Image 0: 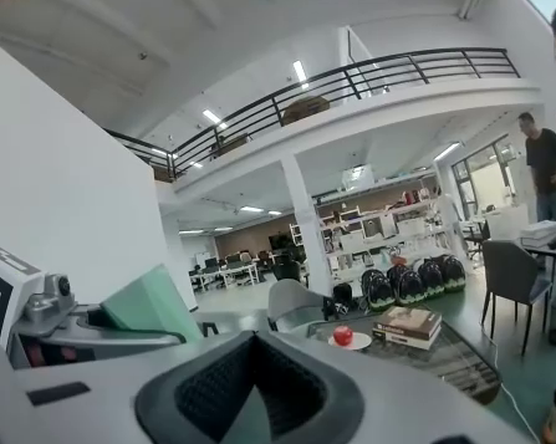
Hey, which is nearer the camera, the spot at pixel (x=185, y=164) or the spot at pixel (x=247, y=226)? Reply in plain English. Comparing how far the spot at pixel (x=185, y=164) and the spot at pixel (x=247, y=226) are from the camera, the nearer is the spot at pixel (x=185, y=164).
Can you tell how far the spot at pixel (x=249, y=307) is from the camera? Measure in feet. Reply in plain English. Looking through the camera, the spot at pixel (x=249, y=307) is about 13.1ft away.
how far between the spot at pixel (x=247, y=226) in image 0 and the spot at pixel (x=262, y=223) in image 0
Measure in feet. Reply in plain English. The actual distance between the spot at pixel (x=247, y=226) in image 0 and the spot at pixel (x=262, y=223) in image 0 is close to 1.7ft.
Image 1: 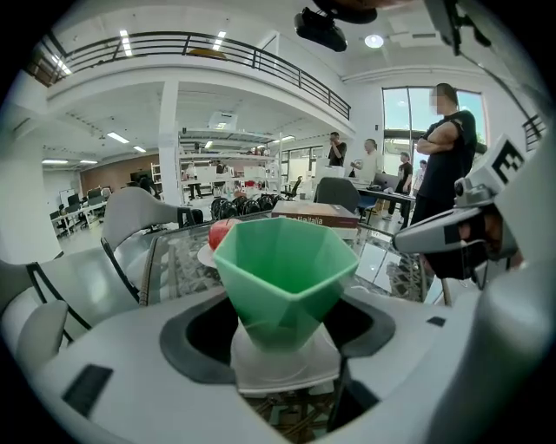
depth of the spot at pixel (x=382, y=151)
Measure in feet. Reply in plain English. Seen from the camera, the spot at pixel (x=382, y=151) lies at a depth of 11.0ft.
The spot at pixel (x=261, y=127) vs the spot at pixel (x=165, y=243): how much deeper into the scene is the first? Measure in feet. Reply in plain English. The range offset of the spot at pixel (x=261, y=127) beyond the spot at pixel (x=165, y=243) is 11.8ft.
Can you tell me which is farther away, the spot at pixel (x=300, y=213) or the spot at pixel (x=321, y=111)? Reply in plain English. In this photo, of the spot at pixel (x=300, y=213) and the spot at pixel (x=321, y=111), the more distant one is the spot at pixel (x=321, y=111).
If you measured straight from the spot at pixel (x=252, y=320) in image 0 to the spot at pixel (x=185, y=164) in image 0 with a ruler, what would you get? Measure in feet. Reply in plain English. The straight-line distance between the spot at pixel (x=252, y=320) in image 0 and the spot at pixel (x=185, y=164) in image 0 is 11.9ft.
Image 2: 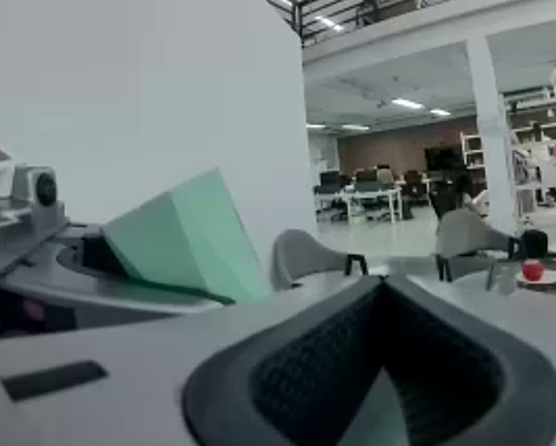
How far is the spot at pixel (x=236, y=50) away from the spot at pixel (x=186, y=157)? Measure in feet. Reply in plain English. The estimated distance from the spot at pixel (x=186, y=157) to the spot at pixel (x=236, y=50) is 2.1ft.
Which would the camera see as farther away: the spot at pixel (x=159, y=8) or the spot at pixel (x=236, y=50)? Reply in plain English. Given the spot at pixel (x=159, y=8) and the spot at pixel (x=236, y=50), the farther one from the lens is the spot at pixel (x=236, y=50).
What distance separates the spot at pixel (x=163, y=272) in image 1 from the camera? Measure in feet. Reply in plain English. From where the picture was taken, the spot at pixel (x=163, y=272) in image 1 is about 0.6ft away.
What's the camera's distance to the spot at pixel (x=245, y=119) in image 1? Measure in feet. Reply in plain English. The camera is separated from the spot at pixel (x=245, y=119) in image 1 by 10.6ft.
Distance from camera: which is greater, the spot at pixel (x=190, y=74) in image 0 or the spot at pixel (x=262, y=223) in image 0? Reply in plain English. Between the spot at pixel (x=190, y=74) in image 0 and the spot at pixel (x=262, y=223) in image 0, the one lying at greater depth is the spot at pixel (x=262, y=223) in image 0.
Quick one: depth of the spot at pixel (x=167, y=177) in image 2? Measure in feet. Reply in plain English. From where the picture was taken, the spot at pixel (x=167, y=177) in image 2 is about 4.1ft away.
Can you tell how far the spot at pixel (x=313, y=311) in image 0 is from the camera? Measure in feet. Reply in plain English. The range from the camera to the spot at pixel (x=313, y=311) in image 0 is 8.5ft.
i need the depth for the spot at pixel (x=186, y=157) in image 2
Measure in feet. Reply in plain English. By my estimate, the spot at pixel (x=186, y=157) in image 2 is 4.3ft from the camera.
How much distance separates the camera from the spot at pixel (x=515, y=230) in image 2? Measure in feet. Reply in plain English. The spot at pixel (x=515, y=230) in image 2 lies at roughly 8.4ft from the camera.
